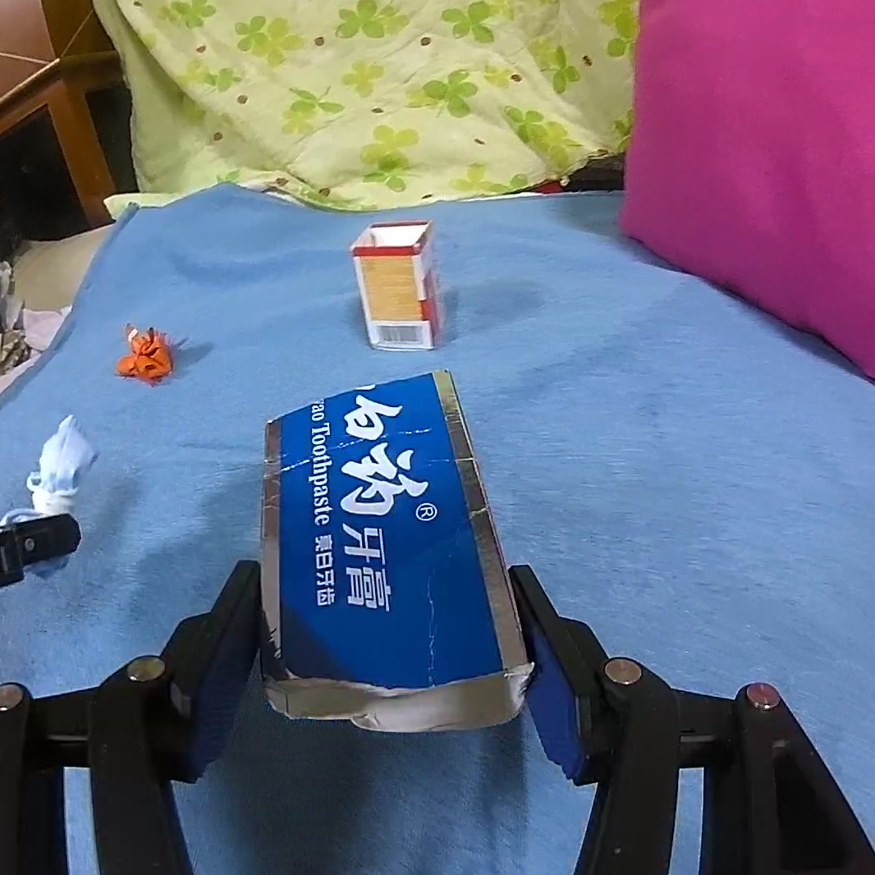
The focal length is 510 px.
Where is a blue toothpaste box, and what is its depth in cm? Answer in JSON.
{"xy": [386, 539], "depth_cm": 10.9}
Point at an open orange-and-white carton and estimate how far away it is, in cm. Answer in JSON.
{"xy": [399, 290], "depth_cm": 32.5}
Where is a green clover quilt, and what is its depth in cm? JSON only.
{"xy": [370, 22], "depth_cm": 70.2}
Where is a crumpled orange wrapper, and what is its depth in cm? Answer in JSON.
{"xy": [145, 355], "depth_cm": 40.6}
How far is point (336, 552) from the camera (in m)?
0.108
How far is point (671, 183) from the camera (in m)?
0.341
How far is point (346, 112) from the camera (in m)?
0.751
